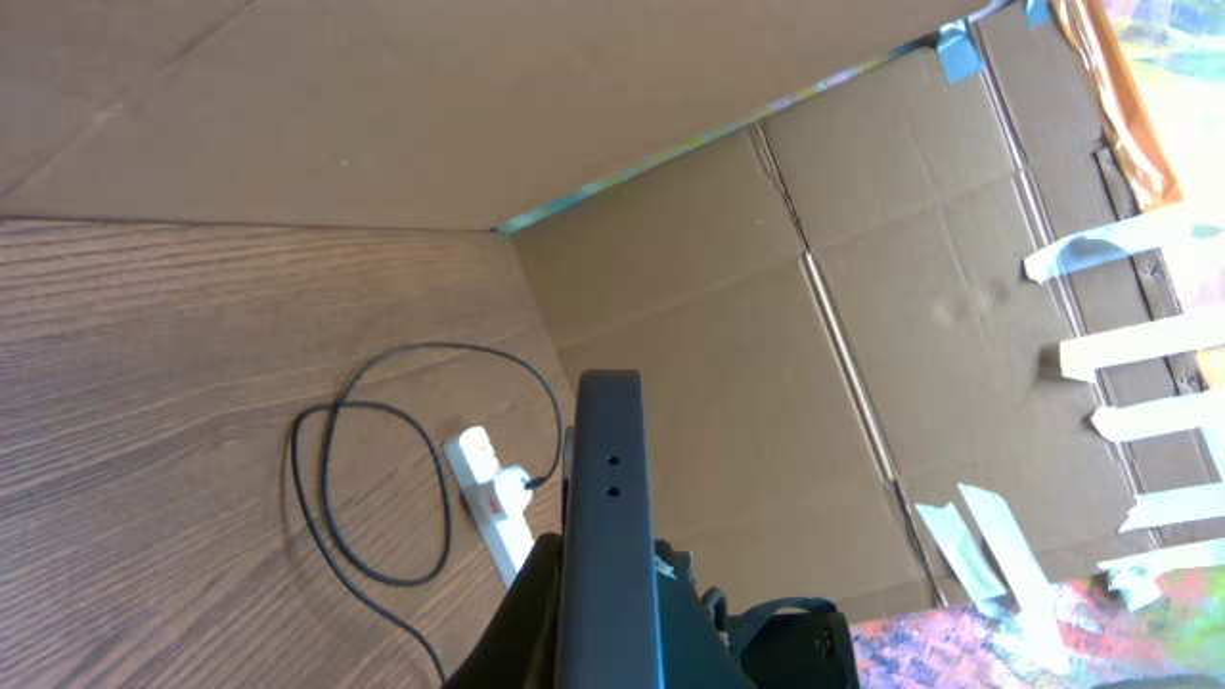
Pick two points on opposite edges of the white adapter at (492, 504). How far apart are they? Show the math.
Actual span ≈ 6.6 cm
Edge pixels: (473, 514), (527, 489)
Apparent span = √((527 - 473)² + (514 - 489)²) = 60 px
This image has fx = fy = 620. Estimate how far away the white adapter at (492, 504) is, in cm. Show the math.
Distance = focal length × actual span / apparent span = 620 × 6.6 / 60 = 68.2 cm
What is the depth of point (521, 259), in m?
1.07
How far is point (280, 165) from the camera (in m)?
0.47
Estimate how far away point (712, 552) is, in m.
1.04
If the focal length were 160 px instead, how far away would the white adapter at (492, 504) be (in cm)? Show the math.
Distance = focal length × actual span / apparent span = 160 × 6.6 / 60 = 17.6 cm
